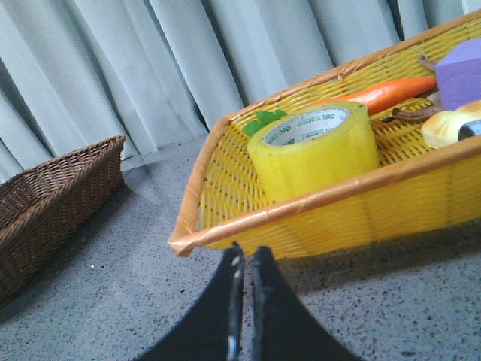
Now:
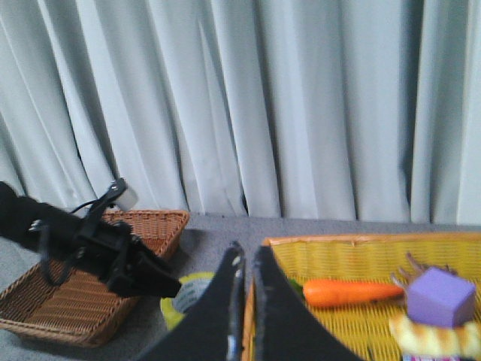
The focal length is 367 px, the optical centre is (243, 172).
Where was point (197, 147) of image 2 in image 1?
[117, 53]
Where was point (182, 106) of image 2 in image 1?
out of view
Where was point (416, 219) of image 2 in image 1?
hidden
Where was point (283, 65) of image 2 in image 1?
out of view
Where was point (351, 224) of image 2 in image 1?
hidden
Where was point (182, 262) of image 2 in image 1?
[127, 193]
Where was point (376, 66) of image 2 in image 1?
out of view
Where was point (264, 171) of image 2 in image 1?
[211, 60]
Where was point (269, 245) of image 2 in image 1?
[228, 123]
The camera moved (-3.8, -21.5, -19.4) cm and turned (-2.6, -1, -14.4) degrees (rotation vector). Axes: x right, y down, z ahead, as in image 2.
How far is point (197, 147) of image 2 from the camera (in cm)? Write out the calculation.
In image 1: (117, 53)
Lens distortion: small
With the camera's turn undone = (117, 53) rotated by (2.6, 1, 14.4) degrees = (158, 8)
Shift in y = 8 - 147 = -139 px
Pixels from centre = 8 - 172 = -164 px
Depth = (focal length · move down - pixels from centre · move ahead) / shift = (367 · (-21.5) - (-164) · (-19.4)) / (-139) = (-7890.5 - 3181.6) / (-139) = -11072.1 / (-139) = 79.7 cm
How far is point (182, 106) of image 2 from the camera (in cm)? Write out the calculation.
In image 1: out of view, so can't triangulate
Estimated depth ≈ 76.7 cm
